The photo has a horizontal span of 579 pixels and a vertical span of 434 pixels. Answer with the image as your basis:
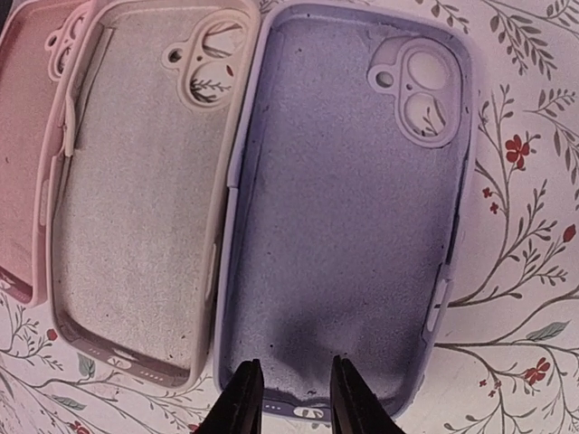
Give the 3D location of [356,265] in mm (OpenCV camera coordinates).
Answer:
(23, 17, 104)

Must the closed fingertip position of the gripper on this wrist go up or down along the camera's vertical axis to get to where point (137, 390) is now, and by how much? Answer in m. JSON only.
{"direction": "down", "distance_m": 0.029}

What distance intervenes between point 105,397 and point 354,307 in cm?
13.0

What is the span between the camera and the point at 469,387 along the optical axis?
0.346 feet

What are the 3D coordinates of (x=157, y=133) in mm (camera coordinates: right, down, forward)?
(-49, -30, 105)

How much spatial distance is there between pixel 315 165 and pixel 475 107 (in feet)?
0.211

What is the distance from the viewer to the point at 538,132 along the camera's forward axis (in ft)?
0.314

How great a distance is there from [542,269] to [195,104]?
0.509ft

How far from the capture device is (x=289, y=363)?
0.356ft

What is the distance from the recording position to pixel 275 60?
0.326 ft

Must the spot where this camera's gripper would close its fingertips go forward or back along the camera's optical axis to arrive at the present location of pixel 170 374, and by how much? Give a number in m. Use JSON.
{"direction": "forward", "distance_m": 0.019}

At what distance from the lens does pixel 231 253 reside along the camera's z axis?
0.331 ft

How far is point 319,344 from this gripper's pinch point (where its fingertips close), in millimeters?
17

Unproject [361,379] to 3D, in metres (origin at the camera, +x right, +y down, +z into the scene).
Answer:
(0.020, 0.046, 0.077)

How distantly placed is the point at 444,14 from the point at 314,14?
53 millimetres

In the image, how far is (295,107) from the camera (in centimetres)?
10.1

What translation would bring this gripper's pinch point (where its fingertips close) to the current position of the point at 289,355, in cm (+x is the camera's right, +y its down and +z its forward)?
(-0.2, 0.1, 1.5)

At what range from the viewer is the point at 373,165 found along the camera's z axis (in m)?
0.101

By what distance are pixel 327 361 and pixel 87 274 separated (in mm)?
105

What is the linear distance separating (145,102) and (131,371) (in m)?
0.110

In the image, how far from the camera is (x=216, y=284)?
0.350 ft

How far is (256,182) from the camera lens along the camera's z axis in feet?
0.341
